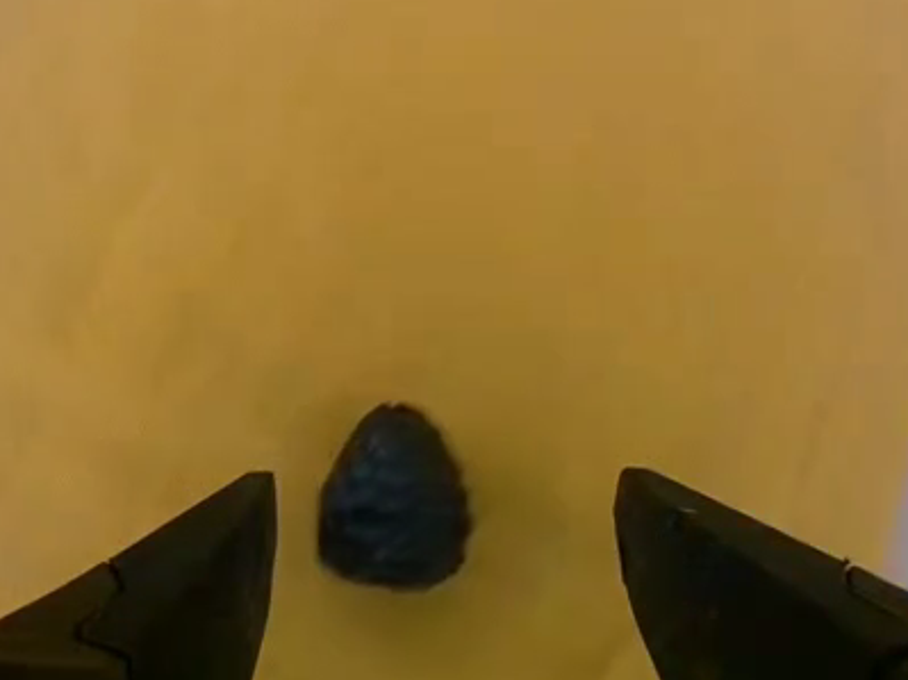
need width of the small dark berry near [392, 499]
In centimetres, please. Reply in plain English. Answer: The span of the small dark berry near [392, 499] from edge to edge is 2.2 cm.
